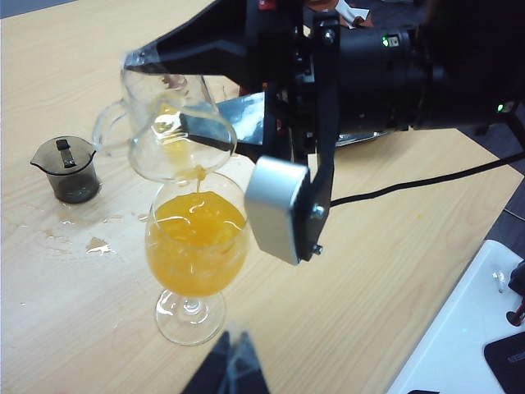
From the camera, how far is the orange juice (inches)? 11
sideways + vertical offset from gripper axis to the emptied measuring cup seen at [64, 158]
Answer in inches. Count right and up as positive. (-9, -4)
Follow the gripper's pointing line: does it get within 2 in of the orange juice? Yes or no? no
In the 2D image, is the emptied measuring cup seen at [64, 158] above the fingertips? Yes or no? yes
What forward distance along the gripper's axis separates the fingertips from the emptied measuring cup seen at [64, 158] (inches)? 14
